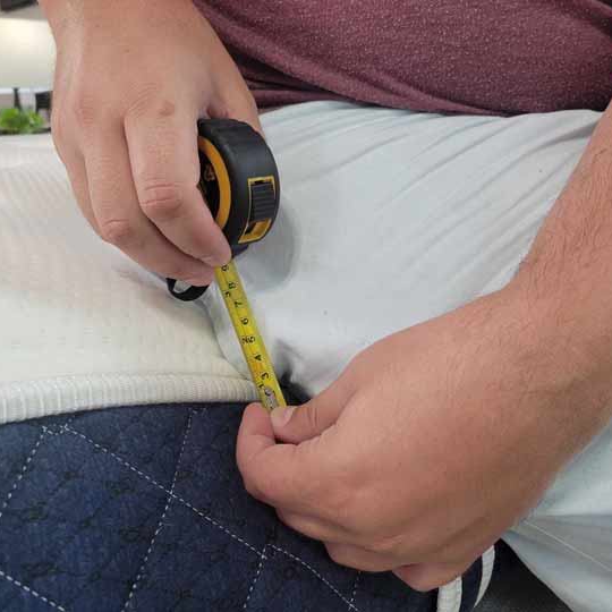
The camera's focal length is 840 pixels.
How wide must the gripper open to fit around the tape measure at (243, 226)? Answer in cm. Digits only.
6.5
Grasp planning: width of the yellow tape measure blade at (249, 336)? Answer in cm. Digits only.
1.4
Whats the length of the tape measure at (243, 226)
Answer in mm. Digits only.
160
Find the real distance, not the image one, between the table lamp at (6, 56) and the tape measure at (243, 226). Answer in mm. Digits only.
2250
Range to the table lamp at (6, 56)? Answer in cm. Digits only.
241.8
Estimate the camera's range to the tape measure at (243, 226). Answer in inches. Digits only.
18.2
